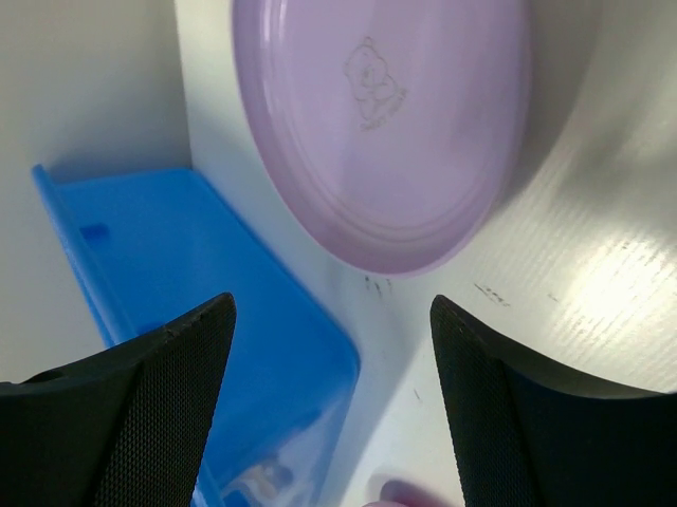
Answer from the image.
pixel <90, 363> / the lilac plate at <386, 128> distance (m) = 0.18
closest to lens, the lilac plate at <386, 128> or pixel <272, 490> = lilac plate at <386, 128>
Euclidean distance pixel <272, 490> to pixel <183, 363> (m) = 0.28
